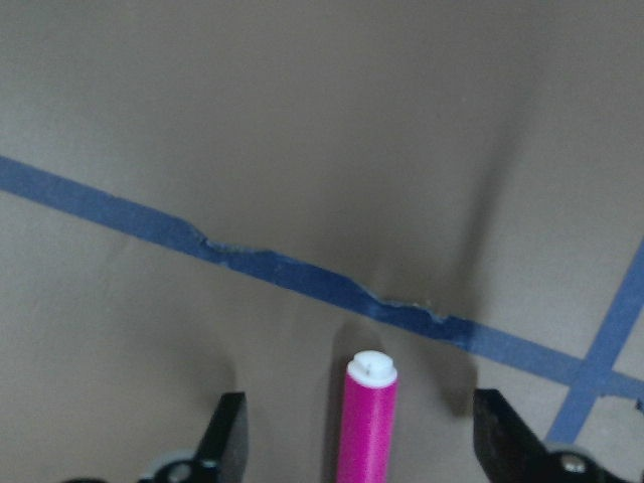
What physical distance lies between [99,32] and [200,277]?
76 mm

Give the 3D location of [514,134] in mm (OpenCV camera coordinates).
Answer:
(54, -30, 135)

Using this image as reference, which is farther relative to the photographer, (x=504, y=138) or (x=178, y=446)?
(x=178, y=446)

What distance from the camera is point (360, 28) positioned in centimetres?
13.0

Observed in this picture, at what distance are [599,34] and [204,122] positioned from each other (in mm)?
114

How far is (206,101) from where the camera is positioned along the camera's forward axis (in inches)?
5.27

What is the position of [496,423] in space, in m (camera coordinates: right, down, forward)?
(0.047, 0.052, 0.131)

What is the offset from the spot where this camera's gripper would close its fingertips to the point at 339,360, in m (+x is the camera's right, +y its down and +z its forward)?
(-0.007, -0.021, -0.010)

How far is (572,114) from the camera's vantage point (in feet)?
0.439

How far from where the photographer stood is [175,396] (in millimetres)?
153

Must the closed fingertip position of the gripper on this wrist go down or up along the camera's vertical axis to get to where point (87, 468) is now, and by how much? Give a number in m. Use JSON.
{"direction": "down", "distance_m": 0.019}

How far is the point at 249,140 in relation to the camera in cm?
13.6

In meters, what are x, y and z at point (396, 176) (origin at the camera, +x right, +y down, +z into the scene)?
(0.020, -0.018, 0.138)

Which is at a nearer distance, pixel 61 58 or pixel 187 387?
pixel 61 58

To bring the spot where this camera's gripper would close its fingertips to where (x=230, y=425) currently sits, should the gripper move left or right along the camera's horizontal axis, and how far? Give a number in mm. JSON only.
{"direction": "left", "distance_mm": 38}

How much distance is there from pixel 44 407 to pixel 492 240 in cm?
15.5

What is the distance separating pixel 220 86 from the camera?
0.133 meters

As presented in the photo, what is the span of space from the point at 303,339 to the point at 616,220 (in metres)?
0.102

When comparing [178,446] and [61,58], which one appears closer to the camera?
[61,58]

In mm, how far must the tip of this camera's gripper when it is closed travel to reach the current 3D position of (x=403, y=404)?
16

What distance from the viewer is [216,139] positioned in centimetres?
13.6

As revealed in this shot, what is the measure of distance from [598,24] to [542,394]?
0.372 ft

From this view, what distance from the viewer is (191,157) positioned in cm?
13.7

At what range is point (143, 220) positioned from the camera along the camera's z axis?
0.463ft

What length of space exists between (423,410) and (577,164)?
90 mm
